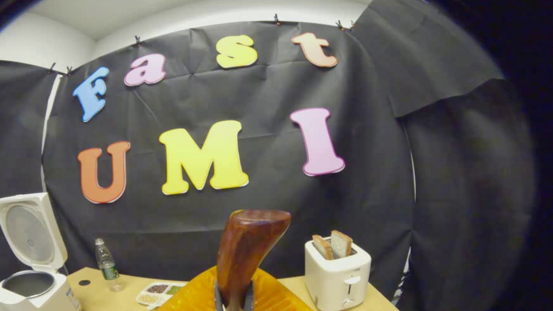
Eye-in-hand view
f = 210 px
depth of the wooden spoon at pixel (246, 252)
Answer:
8.2 centimetres
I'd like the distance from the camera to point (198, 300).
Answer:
7.2 centimetres
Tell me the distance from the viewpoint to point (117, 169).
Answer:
67.0 centimetres
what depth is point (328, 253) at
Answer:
46.0 centimetres
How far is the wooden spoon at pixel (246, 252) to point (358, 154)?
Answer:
84.0 centimetres
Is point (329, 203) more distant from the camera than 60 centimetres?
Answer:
yes
